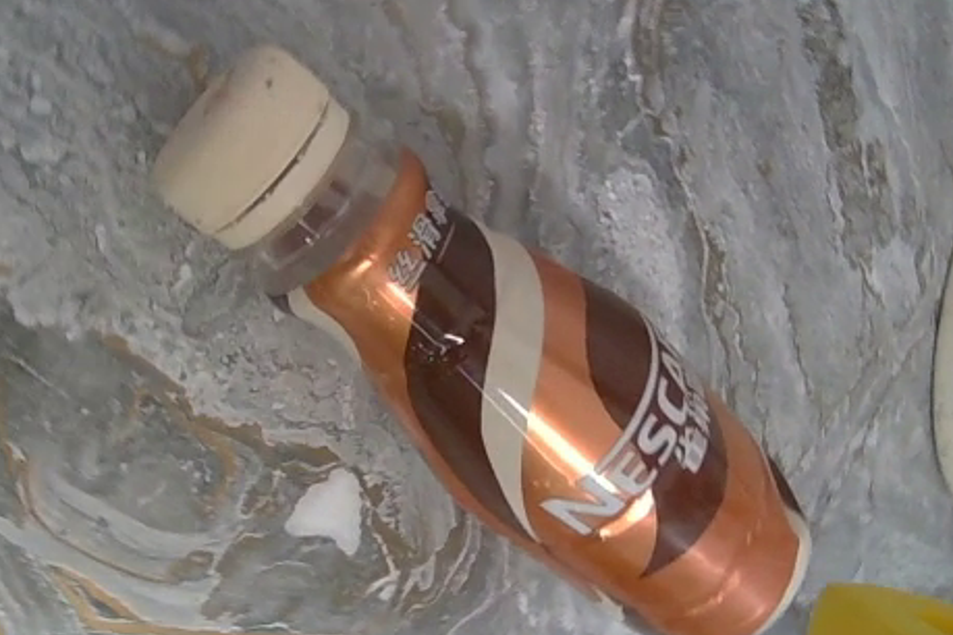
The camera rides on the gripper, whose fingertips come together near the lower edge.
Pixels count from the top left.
Could you work out how far sideways the hand needs to shift to line up with the cream cap? Tell me briefly.
Answer:
Looks like 2.2 centimetres to the left.
What is the depth gap between the gripper fingertips and the cream cap, along the approach direction only? Tell me briefly.
Answer:
Close to 5.4 centimetres.
